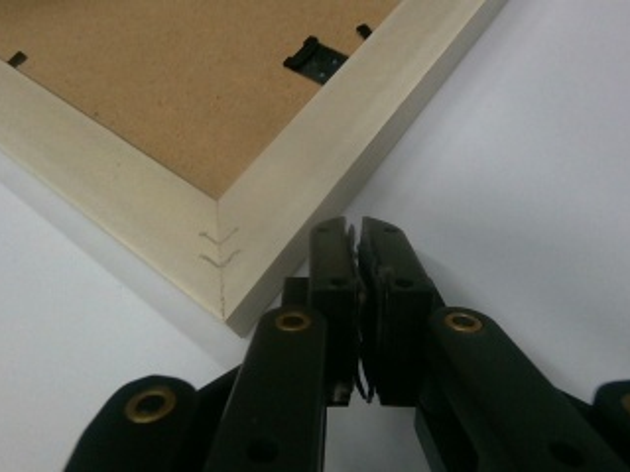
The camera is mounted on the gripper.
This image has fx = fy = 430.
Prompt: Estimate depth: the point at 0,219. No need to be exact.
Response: 14 cm

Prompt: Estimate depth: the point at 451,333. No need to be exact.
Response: 7 cm

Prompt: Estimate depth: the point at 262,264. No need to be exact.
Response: 10 cm

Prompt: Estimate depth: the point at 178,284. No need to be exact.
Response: 11 cm

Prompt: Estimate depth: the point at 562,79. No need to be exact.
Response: 14 cm

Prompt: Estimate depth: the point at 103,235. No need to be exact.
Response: 13 cm

